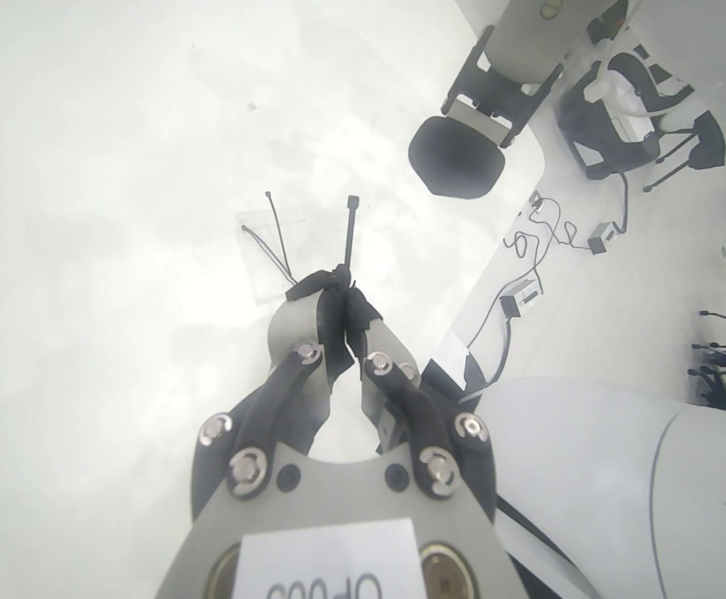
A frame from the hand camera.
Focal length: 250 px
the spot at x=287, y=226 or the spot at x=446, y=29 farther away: spot at x=446, y=29
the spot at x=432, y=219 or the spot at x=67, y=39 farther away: spot at x=432, y=219
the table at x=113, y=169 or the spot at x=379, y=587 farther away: table at x=113, y=169
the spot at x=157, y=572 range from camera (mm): 245
